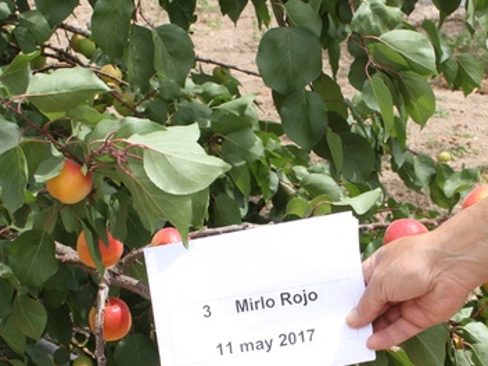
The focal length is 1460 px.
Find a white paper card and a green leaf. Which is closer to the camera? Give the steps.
White paper card: at (257, 305), depth ~ 145.1 cm
Green leaf: at (178, 160), depth ~ 124.5 cm
Depths: 124.5 < 145.1
Answer: green leaf
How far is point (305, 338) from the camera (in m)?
1.456
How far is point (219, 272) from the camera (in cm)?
144.7
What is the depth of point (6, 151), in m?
1.317
